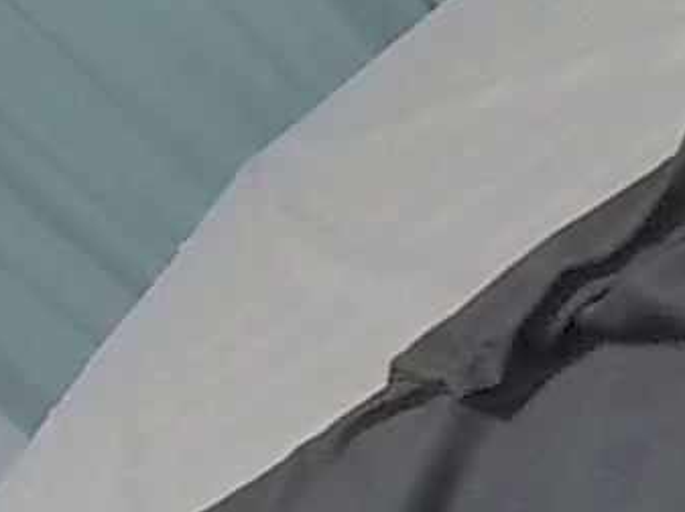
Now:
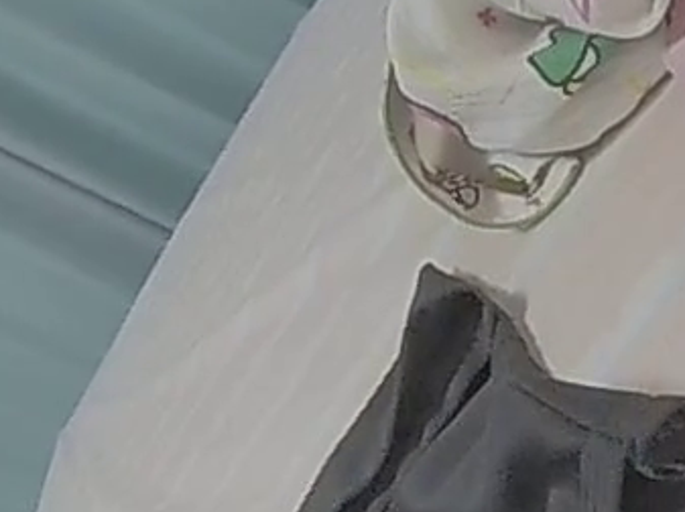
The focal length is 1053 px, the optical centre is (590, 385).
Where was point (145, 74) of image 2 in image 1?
out of view
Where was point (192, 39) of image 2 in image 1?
out of view
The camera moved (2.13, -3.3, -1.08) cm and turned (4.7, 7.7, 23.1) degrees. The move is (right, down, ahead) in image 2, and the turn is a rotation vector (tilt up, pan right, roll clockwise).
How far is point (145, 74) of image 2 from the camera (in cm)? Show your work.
In image 1: out of view, so can't triangulate
Depth ≈ 154.4 cm
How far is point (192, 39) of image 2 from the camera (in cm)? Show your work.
In image 1: out of view, so can't triangulate
Depth ≈ 153.4 cm
